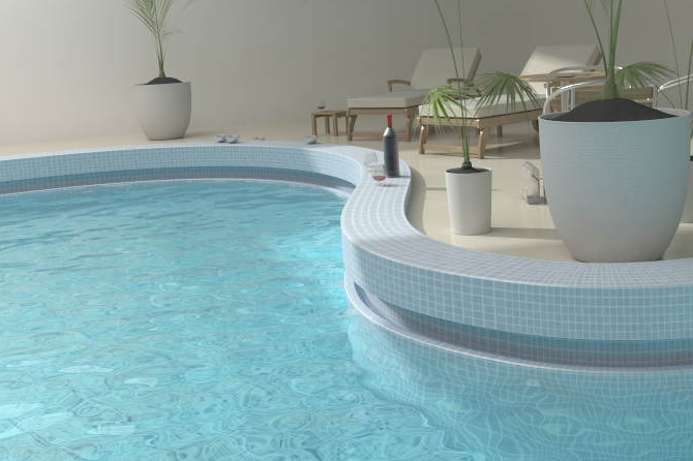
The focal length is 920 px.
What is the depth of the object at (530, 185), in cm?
560.3
